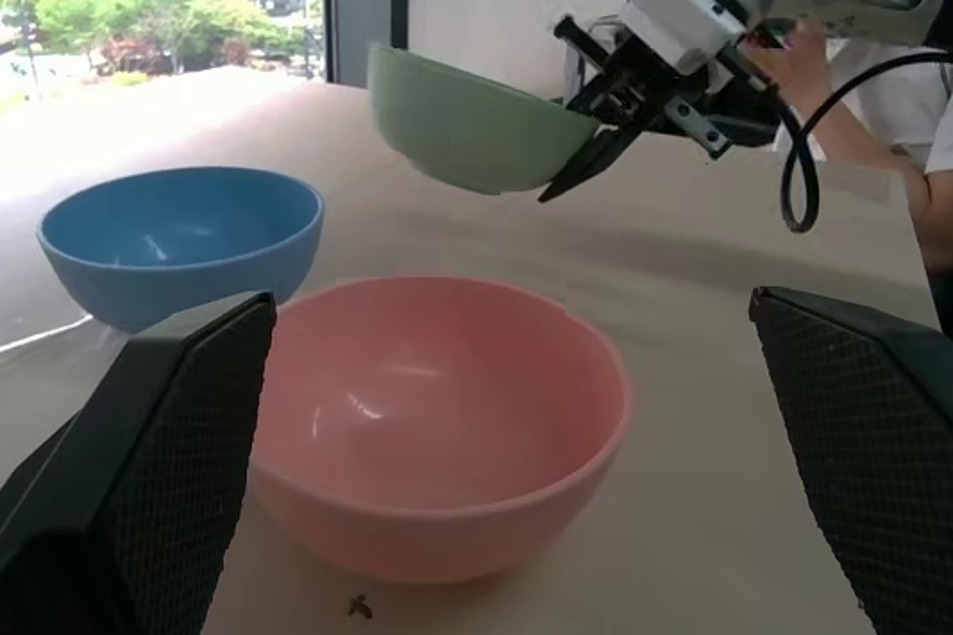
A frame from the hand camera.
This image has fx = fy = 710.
Which is the far one, the person or the pink bowl @ <431, 410>?
Answer: I think the person.
Straight-line distance, the person to the pink bowl @ <431, 410> in cm?
Answer: About 80.5 centimetres.
How long is the green bowl @ <462, 122> in reality in cm?
Answer: I'd say 11.5 centimetres.
